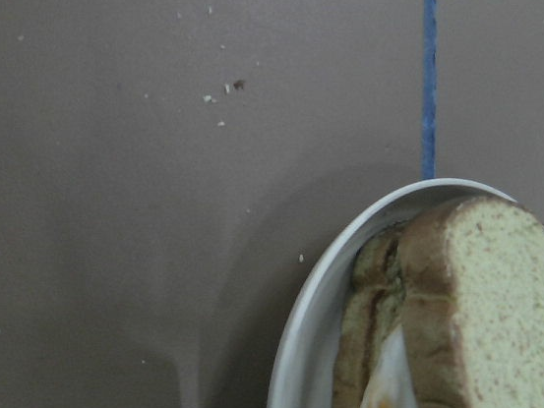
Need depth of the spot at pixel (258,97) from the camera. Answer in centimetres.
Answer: around 19.2 centimetres
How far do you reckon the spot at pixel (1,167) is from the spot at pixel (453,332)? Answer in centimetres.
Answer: around 15.4 centimetres
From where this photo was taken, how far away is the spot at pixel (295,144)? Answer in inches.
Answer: around 7.8 inches
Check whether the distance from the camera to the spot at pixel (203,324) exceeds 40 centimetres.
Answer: no
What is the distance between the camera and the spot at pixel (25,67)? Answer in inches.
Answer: around 5.8 inches
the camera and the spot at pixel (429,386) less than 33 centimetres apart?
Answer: yes
